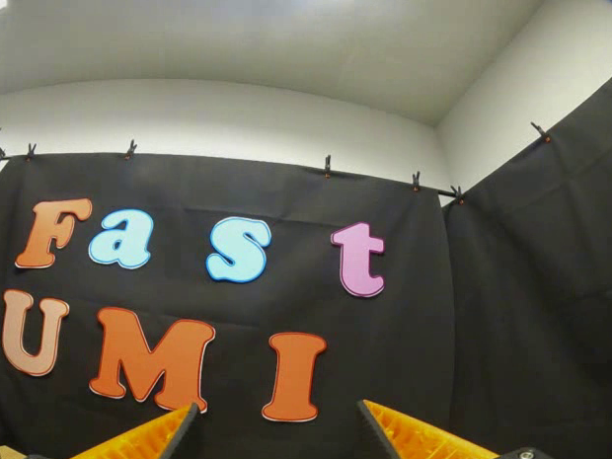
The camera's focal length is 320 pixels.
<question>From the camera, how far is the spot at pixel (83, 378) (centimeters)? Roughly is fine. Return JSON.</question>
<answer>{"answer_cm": 64}</answer>
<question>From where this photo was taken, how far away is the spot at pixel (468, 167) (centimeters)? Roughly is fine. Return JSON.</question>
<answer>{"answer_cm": 179}</answer>
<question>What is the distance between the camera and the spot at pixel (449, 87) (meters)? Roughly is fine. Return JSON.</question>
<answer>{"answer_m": 1.91}</answer>
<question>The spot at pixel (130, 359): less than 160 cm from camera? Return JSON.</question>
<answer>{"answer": true}</answer>
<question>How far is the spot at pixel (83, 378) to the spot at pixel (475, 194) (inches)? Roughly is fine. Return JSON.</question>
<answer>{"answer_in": 55}</answer>
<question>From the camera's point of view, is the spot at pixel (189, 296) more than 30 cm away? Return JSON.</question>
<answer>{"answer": true}</answer>
